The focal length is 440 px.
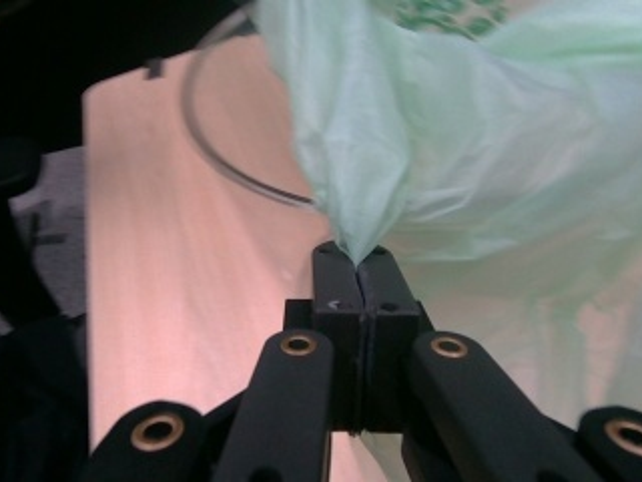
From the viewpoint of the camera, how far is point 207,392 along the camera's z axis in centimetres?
24.7

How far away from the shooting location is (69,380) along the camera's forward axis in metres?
0.374

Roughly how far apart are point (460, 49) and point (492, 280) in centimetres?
12.3

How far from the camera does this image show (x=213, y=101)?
1.454ft

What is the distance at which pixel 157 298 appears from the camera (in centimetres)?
29.4

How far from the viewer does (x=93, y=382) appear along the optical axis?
0.850ft

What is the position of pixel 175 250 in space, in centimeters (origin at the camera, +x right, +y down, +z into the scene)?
(-10.8, 0.7, 31.9)

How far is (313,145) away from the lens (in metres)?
0.118

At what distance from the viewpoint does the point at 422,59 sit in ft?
0.478

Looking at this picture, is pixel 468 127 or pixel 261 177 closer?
pixel 468 127

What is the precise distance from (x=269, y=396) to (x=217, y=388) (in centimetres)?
20.4

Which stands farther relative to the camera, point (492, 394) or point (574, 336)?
point (574, 336)

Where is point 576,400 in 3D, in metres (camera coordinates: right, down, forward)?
(0.125, 0.078, 0.217)

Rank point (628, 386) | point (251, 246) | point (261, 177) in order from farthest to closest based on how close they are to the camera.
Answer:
point (261, 177) > point (251, 246) > point (628, 386)

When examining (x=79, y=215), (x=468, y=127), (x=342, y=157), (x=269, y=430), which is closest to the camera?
(x=269, y=430)

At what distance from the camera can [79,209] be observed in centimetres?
141.6

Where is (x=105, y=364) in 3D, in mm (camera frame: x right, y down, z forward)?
(-135, 77, 266)

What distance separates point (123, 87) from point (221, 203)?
0.837ft

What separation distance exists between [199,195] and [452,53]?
252mm

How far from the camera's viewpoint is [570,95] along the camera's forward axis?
0.541 feet

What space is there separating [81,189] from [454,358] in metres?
1.659

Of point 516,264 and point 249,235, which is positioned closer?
point 516,264
